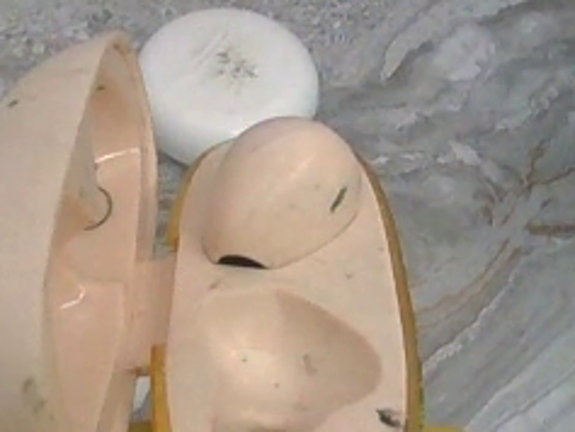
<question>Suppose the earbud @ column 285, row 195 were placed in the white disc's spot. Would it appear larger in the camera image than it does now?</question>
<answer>no</answer>
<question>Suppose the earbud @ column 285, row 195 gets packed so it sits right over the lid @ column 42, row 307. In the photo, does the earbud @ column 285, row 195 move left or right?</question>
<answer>left</answer>
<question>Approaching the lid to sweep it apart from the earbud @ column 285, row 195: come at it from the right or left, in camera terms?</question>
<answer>right</answer>
